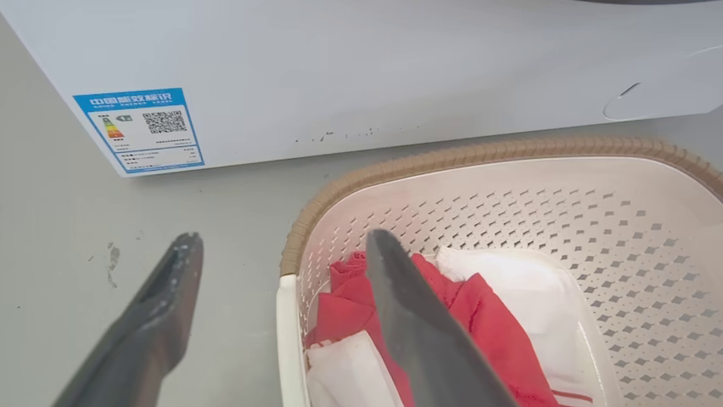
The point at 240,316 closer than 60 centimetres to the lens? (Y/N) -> Y
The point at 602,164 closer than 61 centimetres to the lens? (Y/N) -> Y
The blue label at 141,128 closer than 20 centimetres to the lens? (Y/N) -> N
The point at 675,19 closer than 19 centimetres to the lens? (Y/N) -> N
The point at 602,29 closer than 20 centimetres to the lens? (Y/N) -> N
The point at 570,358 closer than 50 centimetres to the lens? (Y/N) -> Y
